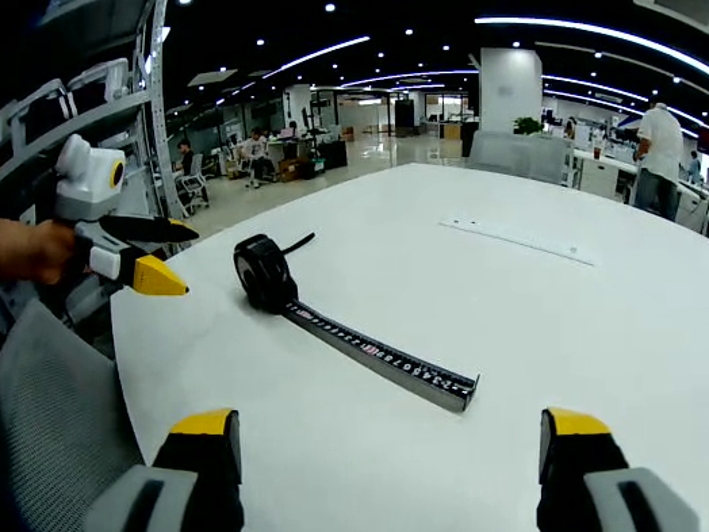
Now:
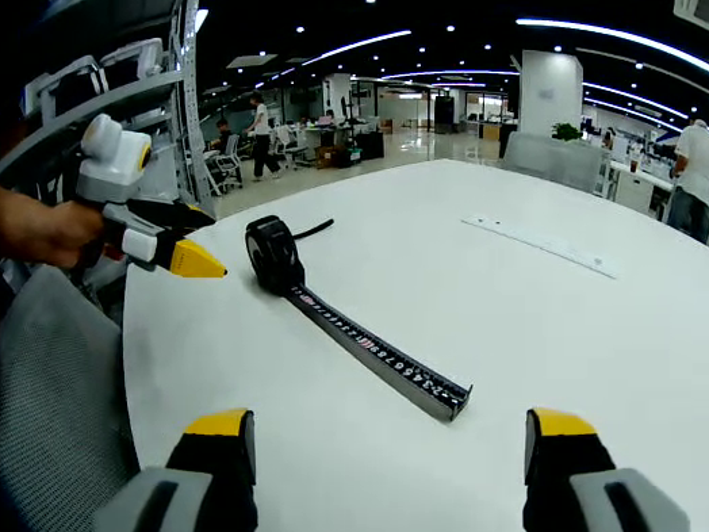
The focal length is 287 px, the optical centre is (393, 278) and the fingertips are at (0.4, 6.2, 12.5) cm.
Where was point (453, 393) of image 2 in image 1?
[462, 385]
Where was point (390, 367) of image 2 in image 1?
[398, 369]
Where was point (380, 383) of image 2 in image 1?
[389, 385]
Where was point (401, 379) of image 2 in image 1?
[410, 379]
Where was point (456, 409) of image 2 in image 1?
[468, 399]
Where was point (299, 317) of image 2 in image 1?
[297, 331]
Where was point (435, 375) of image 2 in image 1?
[442, 371]
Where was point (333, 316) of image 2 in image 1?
[333, 327]
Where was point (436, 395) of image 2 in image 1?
[447, 389]
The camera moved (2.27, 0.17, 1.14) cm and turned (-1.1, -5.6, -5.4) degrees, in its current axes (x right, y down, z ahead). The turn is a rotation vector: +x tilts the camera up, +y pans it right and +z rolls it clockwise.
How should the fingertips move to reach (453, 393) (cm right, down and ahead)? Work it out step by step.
Match in image 1: (462, 385)
Lens distortion: small
With the camera's turn undone = (462, 385) rotated by (1.1, 5.6, 5.4) degrees = (481, 389)
Parallax in x = 481 - 453 = 28 px
Pixels from centre = 481 - 393 = 88 px
Depth = (focal length * move right - pixels from centre * move ahead) / parallax = (287 * 2.27 - 88 * 1.14) / 28 = (651.49 - 100.32) / 28 = 551.17 / 28 = 19.7 cm
Right of the camera ≈ 4.5 cm
Down from the camera ≈ 8.5 cm
Offset = (right, down, depth) - fingertips = (4.5, 8.5, 19.7) - (0.4, 6.2, 12.5) = (4.1, 2.3, 7.2) cm
Between the fingers? no
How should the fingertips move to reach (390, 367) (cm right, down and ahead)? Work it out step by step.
Match in image 1: (398, 369)
Lens distortion: small
With the camera's turn undone = (398, 369) rotated by (1.1, 5.6, 5.4) degrees = (418, 365)
Parallax in x = 418 - 390 = 28 px
Pixels from centre = 418 - 393 = 25 px
Depth = (focal length * move right - pixels from centre * move ahead) / parallax = (287 * 2.27 - 25 * 1.14) / 28 = (651.49 - 28.5) / 28 = 622.99 / 28 = 22.2 cm
Right of the camera ≈ -0.2 cm
Down from the camera ≈ 7.1 cm
Offset = (right, down, depth) - fingertips = (-0.2, 7.1, 22.2) - (0.4, 6.2, 12.5) = (-0.6, 0.9, 9.7) cm
Between the fingers? no
